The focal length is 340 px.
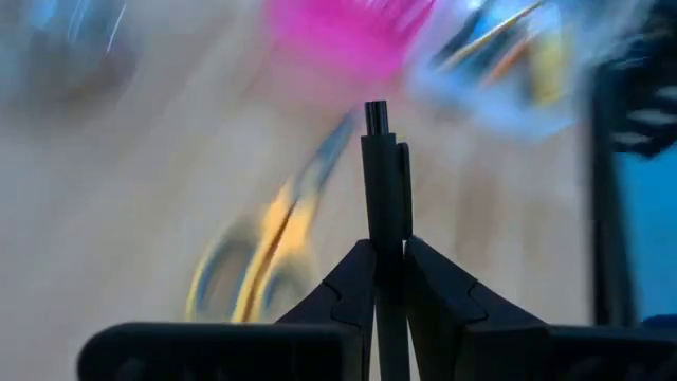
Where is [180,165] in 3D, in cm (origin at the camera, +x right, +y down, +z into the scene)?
(-11.1, -2.0, 23.4)

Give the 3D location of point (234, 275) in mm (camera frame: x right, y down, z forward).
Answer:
(-63, 48, 202)

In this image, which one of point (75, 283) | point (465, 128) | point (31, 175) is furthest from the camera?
point (465, 128)

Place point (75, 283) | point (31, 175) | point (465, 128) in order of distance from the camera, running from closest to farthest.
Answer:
point (75, 283), point (31, 175), point (465, 128)

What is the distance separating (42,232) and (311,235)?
158mm

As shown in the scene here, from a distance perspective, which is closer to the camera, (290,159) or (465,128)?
(290,159)

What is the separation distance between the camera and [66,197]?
21.2 centimetres

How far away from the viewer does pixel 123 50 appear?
277mm

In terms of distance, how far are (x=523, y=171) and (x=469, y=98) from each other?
7.7cm

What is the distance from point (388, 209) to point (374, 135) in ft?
0.07

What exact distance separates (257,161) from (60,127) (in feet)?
0.46

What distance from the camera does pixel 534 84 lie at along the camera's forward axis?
1.019 feet

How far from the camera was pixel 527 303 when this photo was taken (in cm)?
21.9

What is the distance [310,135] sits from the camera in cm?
26.1

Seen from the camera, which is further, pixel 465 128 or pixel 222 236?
pixel 465 128

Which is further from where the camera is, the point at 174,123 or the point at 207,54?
the point at 207,54

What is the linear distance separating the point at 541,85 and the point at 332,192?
0.736 ft

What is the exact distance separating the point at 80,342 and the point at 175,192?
0.314 ft

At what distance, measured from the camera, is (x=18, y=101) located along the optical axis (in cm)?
24.1

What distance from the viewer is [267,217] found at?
22.3cm

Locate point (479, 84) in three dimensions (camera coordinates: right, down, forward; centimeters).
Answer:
(12.3, -9.8, 30.3)

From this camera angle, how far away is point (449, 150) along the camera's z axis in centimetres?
27.2

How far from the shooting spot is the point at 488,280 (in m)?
0.22
